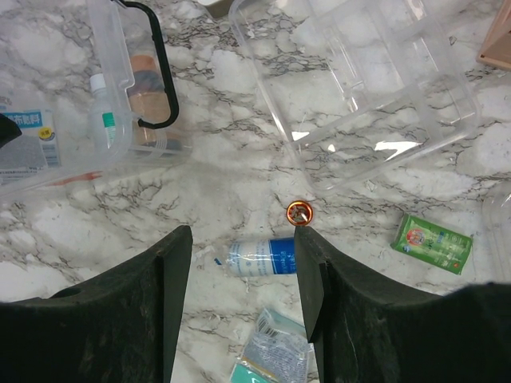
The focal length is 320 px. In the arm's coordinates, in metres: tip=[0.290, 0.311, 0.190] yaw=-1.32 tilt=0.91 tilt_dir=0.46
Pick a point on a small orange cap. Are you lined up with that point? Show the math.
Small orange cap: pixel (299, 212)
Spot straight below the gripper: (291, 211)
Offset right in the image ≈ 0.008 m
Offset up in the image ≈ -0.001 m
Image right, in the arm's axes = (cos(yaw), sin(yaw)) = (cos(-1.32), sin(-1.32)) = (0.248, -0.969)
Image up, in the arm's axes = (-sin(yaw), cos(yaw)) = (0.969, 0.248)
Move = offset right × image right + offset up × image up = 0.008 × (0.248, -0.969) + (-0.001) × (0.969, 0.248) = (0.001, -0.008) m
New position = tip + move = (0.290, 0.311) + (0.001, -0.008) = (0.291, 0.303) m
Distance to move = √(0.001² + (-0.008)²) = 0.008 m
Lined up (within 0.02 m)? 0.008 < 0.02, so yes
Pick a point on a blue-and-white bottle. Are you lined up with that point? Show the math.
Blue-and-white bottle: pixel (263, 255)
Spot straight below the gripper: (291, 211)
Offset right in the image ≈ -0.023 m
Offset up in the image ≈ -0.040 m
Image right, in the arm's axes = (cos(yaw), sin(yaw)) = (cos(-1.32), sin(-1.32)) = (0.248, -0.969)
Image up, in the arm's axes = (-sin(yaw), cos(yaw)) = (0.969, 0.248)
Move = offset right × image right + offset up × image up = -0.023 × (0.248, -0.969) + (-0.040) × (0.969, 0.248) = (-0.044, 0.012) m
New position = tip + move = (0.290, 0.311) + (-0.044, 0.012) = (0.246, 0.323) m
Distance to move = √((-0.044)² + 0.012²) = 0.046 m
Lined up (within 0.02 m)? 0.046 ≥ 0.02, so no
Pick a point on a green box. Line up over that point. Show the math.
Green box: pixel (431, 242)
Spot straight below the gripper: (291, 211)
Offset right in the image ≈ 0.122 m
Offset up in the image ≈ -0.025 m
Image right, in the arm's axes = (cos(yaw), sin(yaw)) = (cos(-1.32), sin(-1.32)) = (0.248, -0.969)
Image up, in the arm's axes = (-sin(yaw), cos(yaw)) = (0.969, 0.248)
Move = offset right × image right + offset up × image up = 0.122 × (0.248, -0.969) + (-0.025) × (0.969, 0.248) = (0.006, -0.124) m
New position = tip + move = (0.290, 0.311) + (0.006, -0.124) = (0.296, 0.187) m
Distance to move = √(0.006² + (-0.124)²) = 0.124 m
Lined up before the move (within 0.02 m)? 0.124 ≥ 0.02, so no
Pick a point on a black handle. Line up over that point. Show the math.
Black handle: pixel (162, 60)
Spot straight below the gripper: (291, 211)
Offset right in the image ≈ -0.100 m
Offset up in the image ≈ 0.133 m
Image right, in the arm's axes = (cos(yaw), sin(yaw)) = (cos(-1.32), sin(-1.32)) = (0.248, -0.969)
Image up, in the arm's axes = (-sin(yaw), cos(yaw)) = (0.969, 0.248)
Move = offset right × image right + offset up × image up = -0.100 × (0.248, -0.969) + 0.133 × (0.969, 0.248) = (0.104, 0.130) m
New position = tip + move = (0.290, 0.311) + (0.104, 0.130) = (0.394, 0.441) m
Distance to move = √(0.104² + 0.130²) = 0.166 m
Lined up before the move (within 0.02 m)? 0.166 ≥ 0.02, so no
